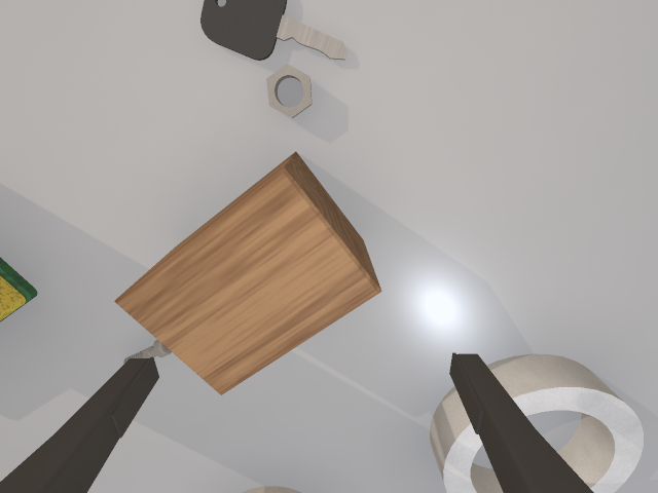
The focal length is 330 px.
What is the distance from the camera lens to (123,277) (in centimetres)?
15.9

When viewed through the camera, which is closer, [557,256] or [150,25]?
[150,25]

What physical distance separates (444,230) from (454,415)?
0.329 feet

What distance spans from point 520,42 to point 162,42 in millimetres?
136

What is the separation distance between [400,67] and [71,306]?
0.187 metres

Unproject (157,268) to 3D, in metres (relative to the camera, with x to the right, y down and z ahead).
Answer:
(-0.053, 0.007, 0.103)

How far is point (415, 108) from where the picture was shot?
136 millimetres

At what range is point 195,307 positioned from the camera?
4.24 inches

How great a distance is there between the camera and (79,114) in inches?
5.26

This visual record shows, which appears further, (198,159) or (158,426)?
(158,426)

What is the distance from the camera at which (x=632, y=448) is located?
175 mm

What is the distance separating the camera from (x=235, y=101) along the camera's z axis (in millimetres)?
133

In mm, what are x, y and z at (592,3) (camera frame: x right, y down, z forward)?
(98, -90, 124)

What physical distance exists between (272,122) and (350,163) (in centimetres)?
3.6

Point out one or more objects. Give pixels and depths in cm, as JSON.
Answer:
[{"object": "nut", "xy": [276, 83], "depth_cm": 12.4}, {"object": "block", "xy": [255, 278], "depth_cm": 10.5}, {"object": "key", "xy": [261, 29], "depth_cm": 12.2}, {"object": "bolt", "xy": [151, 351], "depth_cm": 16.6}]

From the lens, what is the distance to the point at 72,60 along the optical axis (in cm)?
12.7

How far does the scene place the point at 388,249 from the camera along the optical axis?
15.8 cm

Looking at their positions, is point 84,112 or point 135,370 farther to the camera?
point 84,112
